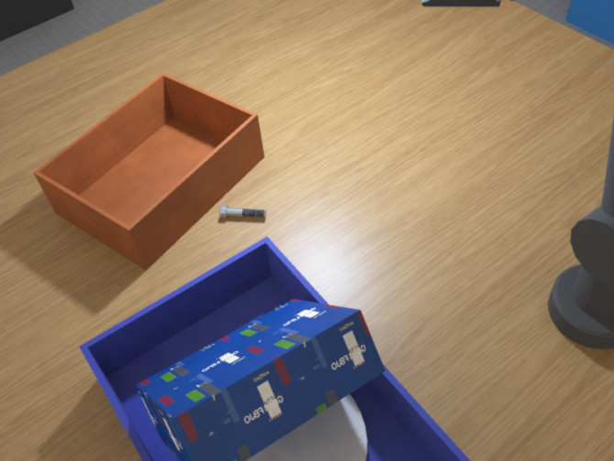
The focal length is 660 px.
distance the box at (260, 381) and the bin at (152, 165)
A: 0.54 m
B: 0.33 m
A

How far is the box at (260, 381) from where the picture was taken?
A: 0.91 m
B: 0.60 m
B

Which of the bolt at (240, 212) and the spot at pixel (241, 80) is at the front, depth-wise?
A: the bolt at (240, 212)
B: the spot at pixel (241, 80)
A

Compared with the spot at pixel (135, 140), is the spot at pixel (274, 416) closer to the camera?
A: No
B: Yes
B

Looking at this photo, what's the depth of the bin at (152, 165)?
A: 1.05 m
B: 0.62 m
A

